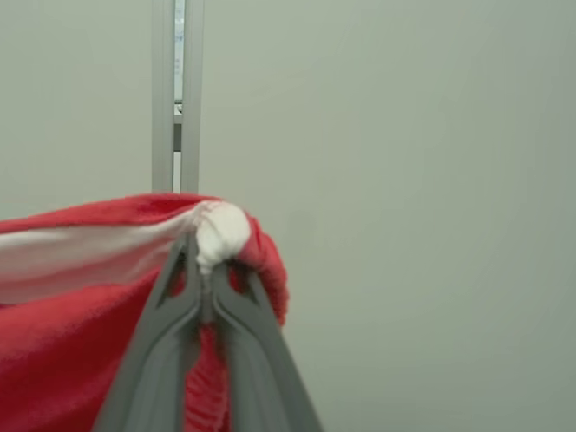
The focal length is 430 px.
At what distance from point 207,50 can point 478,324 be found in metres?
0.629

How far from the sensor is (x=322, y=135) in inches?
28.28

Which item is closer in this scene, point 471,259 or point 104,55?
point 104,55

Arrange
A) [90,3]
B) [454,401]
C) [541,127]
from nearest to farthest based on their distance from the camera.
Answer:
1. [90,3]
2. [541,127]
3. [454,401]

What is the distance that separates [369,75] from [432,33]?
0.360 feet

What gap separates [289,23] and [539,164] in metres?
0.442

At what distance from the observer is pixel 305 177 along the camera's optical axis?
72.6cm

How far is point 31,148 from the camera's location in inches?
27.03

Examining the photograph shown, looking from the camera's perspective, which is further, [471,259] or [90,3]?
[471,259]

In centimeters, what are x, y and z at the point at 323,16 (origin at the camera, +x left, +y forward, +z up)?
(-5.4, 69.0, 31.3)

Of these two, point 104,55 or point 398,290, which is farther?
point 398,290

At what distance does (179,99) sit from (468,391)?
69.0 cm

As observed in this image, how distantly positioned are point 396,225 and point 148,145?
42.9cm

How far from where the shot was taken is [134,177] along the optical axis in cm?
70.8

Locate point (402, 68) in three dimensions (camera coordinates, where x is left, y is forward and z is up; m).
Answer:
(-0.172, 0.710, 0.228)

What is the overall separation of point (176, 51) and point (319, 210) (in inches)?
13.92

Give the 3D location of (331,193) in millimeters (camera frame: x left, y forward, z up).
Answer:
(-69, 733, 37)

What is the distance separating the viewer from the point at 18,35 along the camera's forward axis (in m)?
0.655

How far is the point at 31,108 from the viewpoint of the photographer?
0.676 meters

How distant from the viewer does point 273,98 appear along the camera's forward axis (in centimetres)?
70.4

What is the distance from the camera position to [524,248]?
764mm

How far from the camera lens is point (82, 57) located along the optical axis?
67.0cm

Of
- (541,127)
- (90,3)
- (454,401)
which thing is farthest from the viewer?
(454,401)
